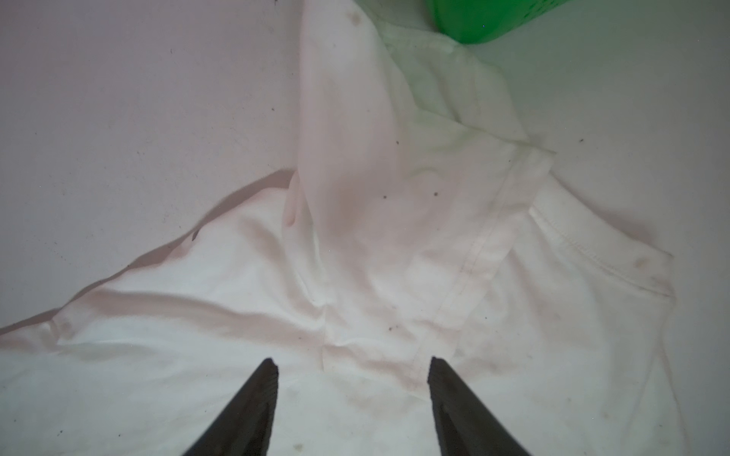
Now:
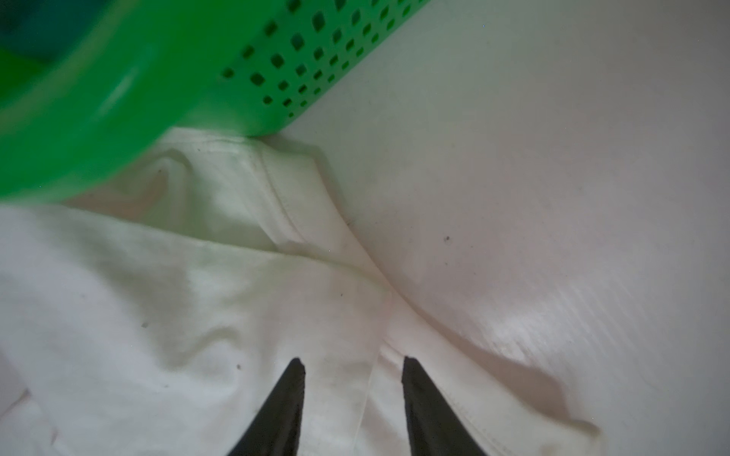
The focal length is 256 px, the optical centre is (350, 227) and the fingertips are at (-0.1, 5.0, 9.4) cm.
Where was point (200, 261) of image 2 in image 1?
[416, 119]
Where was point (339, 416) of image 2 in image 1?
[500, 237]
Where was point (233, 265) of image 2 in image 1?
[438, 127]
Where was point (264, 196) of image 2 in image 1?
[464, 86]
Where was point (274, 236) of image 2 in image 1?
[467, 115]
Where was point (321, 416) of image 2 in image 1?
[483, 238]
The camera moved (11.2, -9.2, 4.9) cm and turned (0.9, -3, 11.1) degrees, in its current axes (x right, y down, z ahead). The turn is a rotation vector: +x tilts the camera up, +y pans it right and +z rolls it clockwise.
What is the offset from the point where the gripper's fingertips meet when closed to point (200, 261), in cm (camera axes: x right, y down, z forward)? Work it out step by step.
In image 1: (416, 119)
Lens distortion: small
With the camera's turn undone = (416, 119) rotated by (-0.9, 3, -11.1) degrees = (408, 110)
Disparity in x = 408 - 200 = 208 px
Pixels from centre = 408 - 350 = 58 px
Depth = (focal length · move right - pixels from centre · move ahead) / disparity = (256 · 11.2 - 58 · 4.9) / 208 = (2867.2 - 284.2) / 208 = 2583 / 208 = 12.4 cm
Right of the camera = (x - centre x) · depth / focal length = (200 - 350) · 12.4 / 256 = -7.3 cm
Down from the camera = (y - centre y) · depth / focal length = (261 - 227) · 12.4 / 256 = 1.6 cm
From the fingertips = (right, down, depth) - fingertips = (-7.3, 1.6, 12.4) - (-0.1, 5.0, 9.4) = (-7.2, -3.4, 3.0) cm
Would closing now pinch that exact spot? no
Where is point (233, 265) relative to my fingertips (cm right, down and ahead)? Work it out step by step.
In image 1: (438, 127)
Lens distortion: small
With the camera's turn undone = (438, 127) rotated by (-0.9, 3, -11.1) degrees = (432, 113)
Disparity in x = 432 - 233 = 199 px
Pixels from centre = 432 - 350 = 82 px
Depth = (focal length · move right - pixels from centre · move ahead) / disparity = (256 · 11.2 - 82 · 4.9) / 199 = (2867.2 - 401.8) / 199 = 2465.4 / 199 = 12.4 cm
Right of the camera = (x - centre x) · depth / focal length = (233 - 350) · 12.4 / 256 = -5.7 cm
Down from the camera = (y - centre y) · depth / focal length = (265 - 227) · 12.4 / 256 = 1.8 cm
From the fingertips = (right, down, depth) - fingertips = (-5.7, 1.8, 12.4) - (-0.1, 5.0, 9.4) = (-5.6, -3.2, 3.0) cm
Would closing now pinch that exact spot? no
